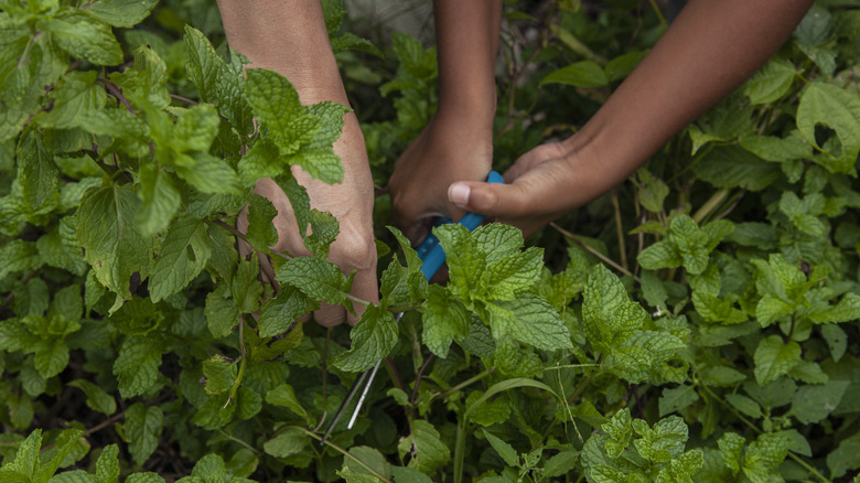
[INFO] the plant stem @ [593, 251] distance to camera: 63 centimeters
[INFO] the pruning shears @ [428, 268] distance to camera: 58 centimeters
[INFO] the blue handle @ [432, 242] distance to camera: 60 centimeters
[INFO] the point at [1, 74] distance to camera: 38 centimeters
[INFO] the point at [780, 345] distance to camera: 56 centimeters
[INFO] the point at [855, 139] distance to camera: 61 centimeters
